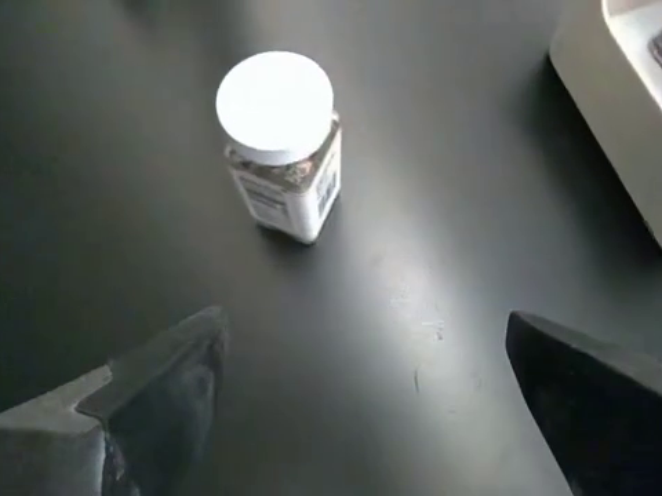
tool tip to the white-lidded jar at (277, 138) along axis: 0.08 m
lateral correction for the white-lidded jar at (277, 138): Left
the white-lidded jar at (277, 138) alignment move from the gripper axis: Left 0.03 m; up 0.04 m
